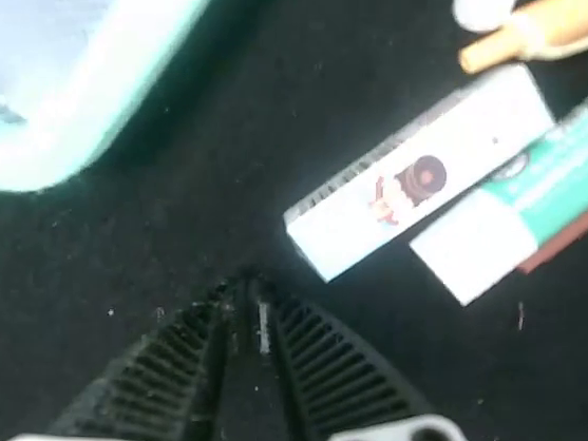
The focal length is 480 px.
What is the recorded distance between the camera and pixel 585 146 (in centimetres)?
11.0

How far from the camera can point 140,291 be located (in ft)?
0.41

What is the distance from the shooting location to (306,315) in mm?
115

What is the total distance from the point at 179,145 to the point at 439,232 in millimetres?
66

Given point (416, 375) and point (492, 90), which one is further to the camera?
point (416, 375)

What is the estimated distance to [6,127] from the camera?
0.331 feet

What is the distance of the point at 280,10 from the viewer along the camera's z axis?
0.11 metres

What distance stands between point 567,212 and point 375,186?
0.05 metres

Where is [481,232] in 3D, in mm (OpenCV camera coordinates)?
(44, 3, 113)

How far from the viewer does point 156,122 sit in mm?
115

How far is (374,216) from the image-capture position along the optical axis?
0.11 meters

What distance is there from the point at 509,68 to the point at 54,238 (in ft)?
0.38

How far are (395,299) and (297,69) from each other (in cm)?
6.6

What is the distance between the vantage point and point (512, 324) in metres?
0.14

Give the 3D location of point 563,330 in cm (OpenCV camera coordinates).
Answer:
(7.7, 3.2, 13.9)

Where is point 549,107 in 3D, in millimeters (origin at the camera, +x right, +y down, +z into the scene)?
(64, -28, 122)

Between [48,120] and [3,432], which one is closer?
[48,120]

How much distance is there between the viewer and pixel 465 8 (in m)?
0.11

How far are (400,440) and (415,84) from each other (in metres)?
0.08

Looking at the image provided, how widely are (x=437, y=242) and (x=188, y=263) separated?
0.06 meters

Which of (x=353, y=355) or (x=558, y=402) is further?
(x=558, y=402)
